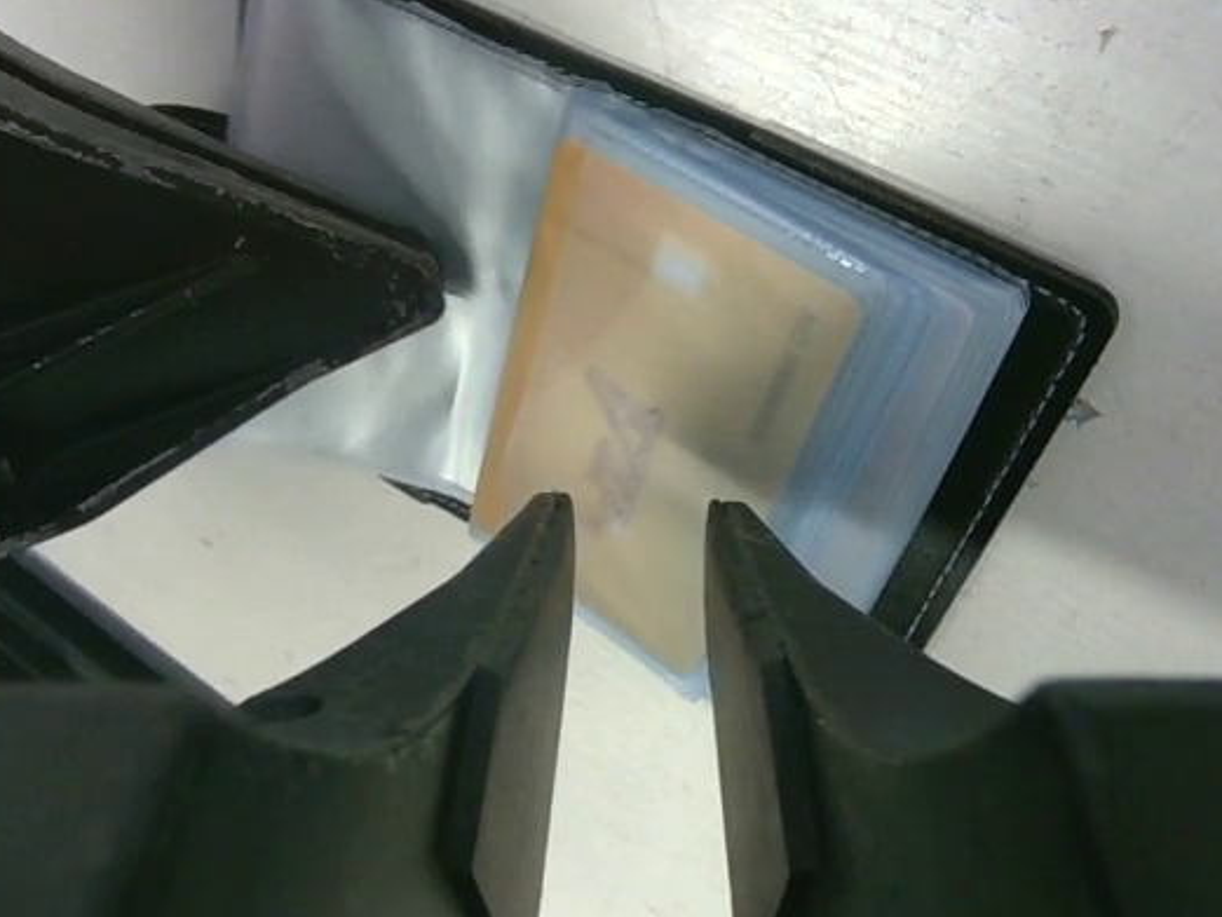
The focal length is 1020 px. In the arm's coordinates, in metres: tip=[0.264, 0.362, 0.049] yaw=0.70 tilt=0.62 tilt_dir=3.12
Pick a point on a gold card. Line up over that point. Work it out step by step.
Gold card: at (681, 331)
Where the gripper would land: (701, 447)
Error right in the image ≈ -0.004 m
Error up in the image ≈ 0.019 m
Image right, in the arm's axes = (cos(yaw), sin(yaw)) = (cos(0.70), sin(0.70)) = (0.765, 0.644)
Image up, in the arm's axes = (-sin(yaw), cos(yaw)) = (-0.644, 0.765)
Move = error right × image right + error up × image up = -0.004 × (0.765, 0.644) + 0.019 × (-0.644, 0.765) = (-0.015, 0.012) m
Goal = tip + move = (0.264, 0.362) + (-0.015, 0.012) = (0.249, 0.374) m
Length of the move = √((-0.015)² + 0.012²) = 0.019 m
Lined up before moving (within 0.02 m)? 0.019 < 0.02, so yes
